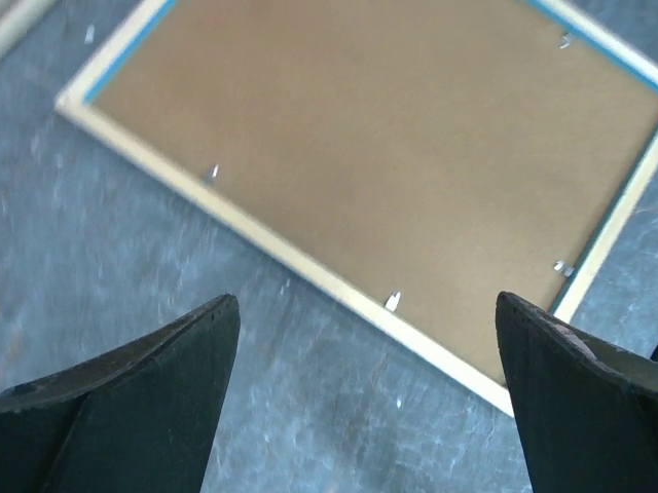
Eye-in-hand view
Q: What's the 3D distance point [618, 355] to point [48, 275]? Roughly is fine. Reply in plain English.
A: Between point [618, 355] and point [48, 275], the distance is 15 inches.
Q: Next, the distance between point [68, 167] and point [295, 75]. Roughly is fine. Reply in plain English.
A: Measured point to point, point [68, 167] and point [295, 75] are 8 inches apart.
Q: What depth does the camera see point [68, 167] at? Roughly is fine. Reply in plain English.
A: Point [68, 167] appears at a camera distance of 15 inches.
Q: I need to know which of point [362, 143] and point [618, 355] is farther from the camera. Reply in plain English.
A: Of point [362, 143] and point [618, 355], the more distant from the viewpoint is point [362, 143].
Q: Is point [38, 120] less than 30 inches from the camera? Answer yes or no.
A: yes
